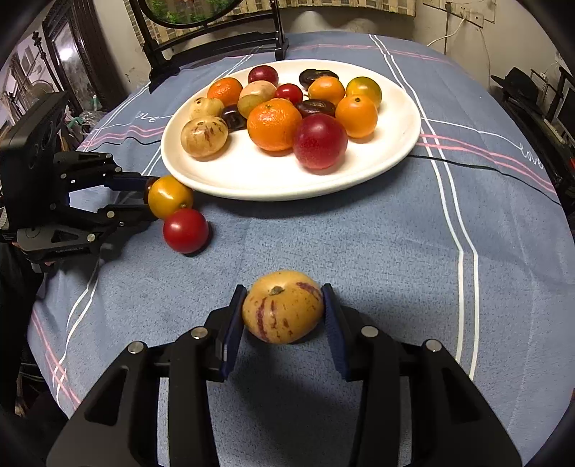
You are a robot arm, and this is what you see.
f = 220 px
Across, is the yellow fruit @ 282,307 bigger than 7cm?
no
Which has the larger distance to the camera, the dark maroon plum-like fruit @ 320,141 or the yellow fruit @ 282,307?
the dark maroon plum-like fruit
